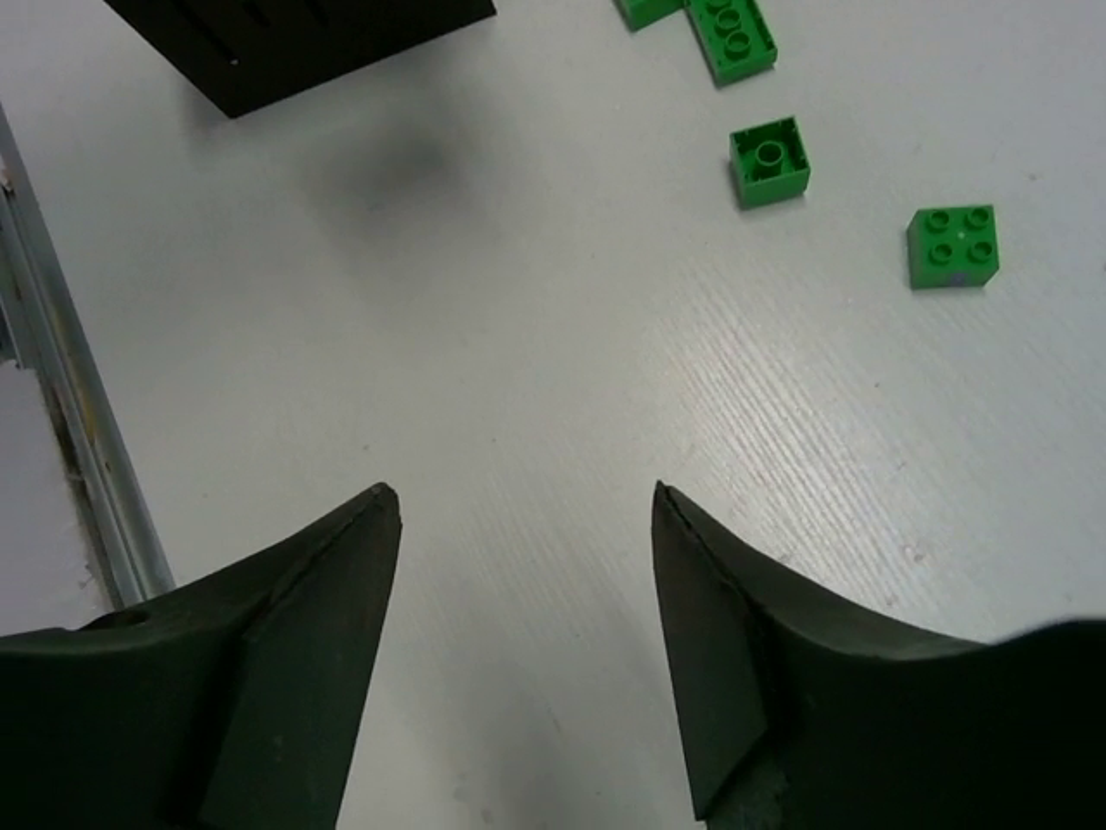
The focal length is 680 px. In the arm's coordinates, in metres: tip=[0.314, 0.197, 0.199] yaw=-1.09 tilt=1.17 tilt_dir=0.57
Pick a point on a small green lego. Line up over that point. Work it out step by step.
Small green lego: pixel (738, 47)
Going straight down, the gripper lands at: (620, 560)
Error right in the picture ≈ 0.071 m
Error up in the picture ≈ 0.268 m
Picture right, in the arm's axes = (cos(yaw), sin(yaw)) = (cos(-1.09), sin(-1.09)) = (0.462, -0.887)
Picture up, in the arm's axes = (-sin(yaw), cos(yaw)) = (0.887, 0.462)
Move = error right × picture right + error up × picture up = 0.071 × (0.462, -0.887) + 0.268 × (0.887, 0.462) = (0.271, 0.061) m
Goal = tip + move = (0.314, 0.197) + (0.271, 0.061) = (0.585, 0.258) m
Length of the move = √(0.271² + 0.061²) = 0.278 m
Lined up before the move (within 0.02 m)? 0.278 ≥ 0.02, so no
